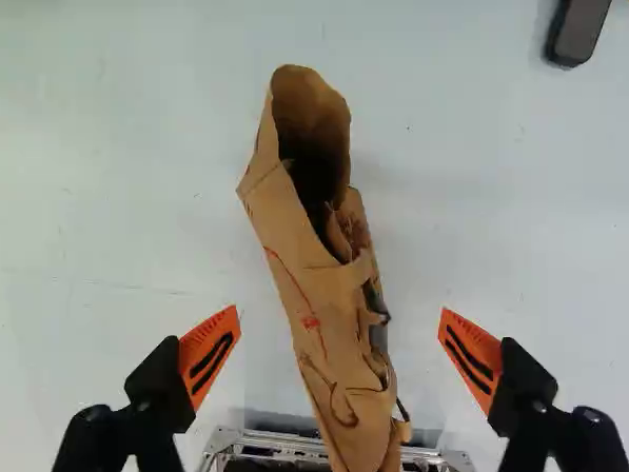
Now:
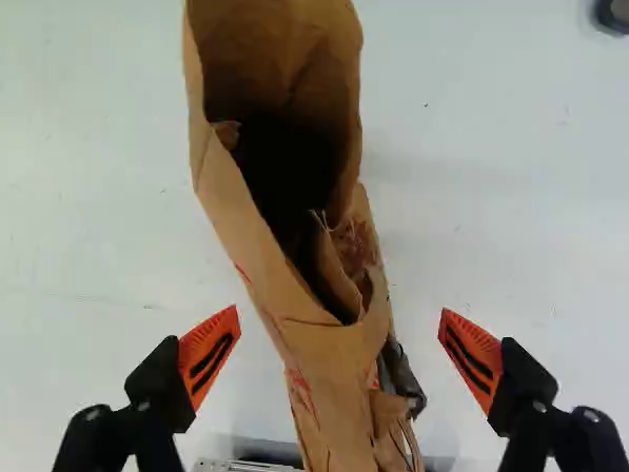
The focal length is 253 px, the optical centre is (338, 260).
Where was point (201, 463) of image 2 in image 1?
[219, 429]
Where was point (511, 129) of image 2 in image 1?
[477, 145]
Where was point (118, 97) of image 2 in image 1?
[160, 120]
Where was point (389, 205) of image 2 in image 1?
[379, 208]
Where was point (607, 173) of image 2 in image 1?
[558, 180]
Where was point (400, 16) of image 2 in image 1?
[386, 59]
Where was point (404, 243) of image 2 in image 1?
[392, 239]
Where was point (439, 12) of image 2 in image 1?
[417, 55]
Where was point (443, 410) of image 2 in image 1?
[429, 385]
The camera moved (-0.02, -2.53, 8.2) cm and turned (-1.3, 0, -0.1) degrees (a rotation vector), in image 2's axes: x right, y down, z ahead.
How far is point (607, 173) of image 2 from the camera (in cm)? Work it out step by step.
Match in image 1: (558, 180)
Lens distortion: too large to triangulate
Depth ≈ 36.2 cm
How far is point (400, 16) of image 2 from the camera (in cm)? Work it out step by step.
Match in image 1: (386, 59)
Lens distortion: small
Corrected for the turn = (386, 59) rotated by (1.3, 0, 0.1) degrees = (387, 50)
Parallax in y = 50 - 16 = 34 px
Pixels from centre = 50 - 260 = -210 px
Depth = (focal length × move down - pixels from centre × move ahead) / parallax = (253 × (-2.53) - (-210) × 8.2) / 34 = (-640.09 - (-1722)) / 34 = 1081.91 / 34 = 31.8 cm
